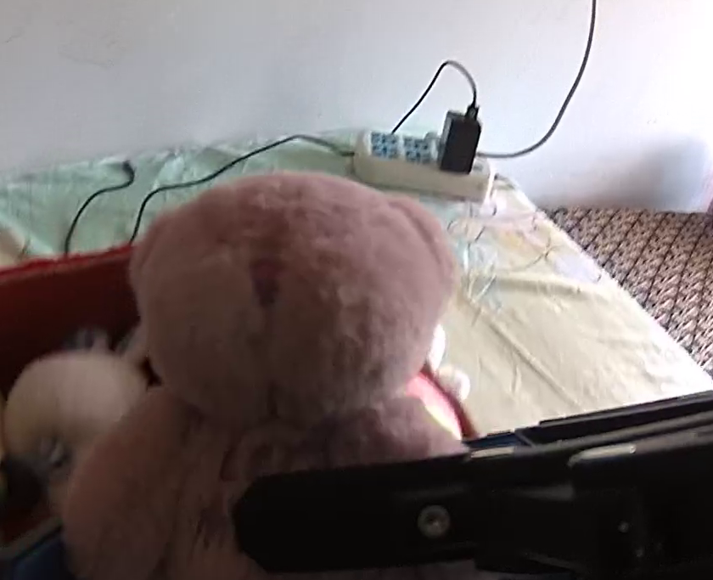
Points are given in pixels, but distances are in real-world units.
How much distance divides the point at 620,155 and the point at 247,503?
48.25 inches

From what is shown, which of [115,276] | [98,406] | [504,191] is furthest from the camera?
[504,191]

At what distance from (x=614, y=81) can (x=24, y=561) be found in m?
1.168

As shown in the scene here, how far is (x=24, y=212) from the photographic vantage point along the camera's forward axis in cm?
59.4

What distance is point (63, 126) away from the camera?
0.665 metres

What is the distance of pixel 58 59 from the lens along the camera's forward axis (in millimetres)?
618

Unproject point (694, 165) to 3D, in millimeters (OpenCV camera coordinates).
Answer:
(789, -307, 1310)

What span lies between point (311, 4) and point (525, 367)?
0.500m

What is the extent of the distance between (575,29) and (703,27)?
0.383 m

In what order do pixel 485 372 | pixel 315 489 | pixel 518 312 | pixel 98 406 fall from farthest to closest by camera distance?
pixel 518 312 → pixel 485 372 → pixel 98 406 → pixel 315 489

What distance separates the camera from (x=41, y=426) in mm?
265

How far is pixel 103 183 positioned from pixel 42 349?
361 millimetres

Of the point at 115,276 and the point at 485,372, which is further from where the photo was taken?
the point at 485,372

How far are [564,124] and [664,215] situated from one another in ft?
1.104

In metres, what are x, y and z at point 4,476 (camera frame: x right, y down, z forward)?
(-0.160, 0.082, 0.247)

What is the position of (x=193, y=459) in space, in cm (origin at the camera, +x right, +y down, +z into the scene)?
(-2.9, 3.0, 10.8)

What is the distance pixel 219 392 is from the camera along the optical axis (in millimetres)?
108

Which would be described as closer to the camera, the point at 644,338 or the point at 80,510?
the point at 80,510

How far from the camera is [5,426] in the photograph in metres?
0.269

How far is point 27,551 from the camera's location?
92 mm

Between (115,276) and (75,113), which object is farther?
(75,113)

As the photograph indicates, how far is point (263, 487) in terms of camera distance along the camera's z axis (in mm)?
100

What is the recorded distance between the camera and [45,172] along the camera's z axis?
665mm
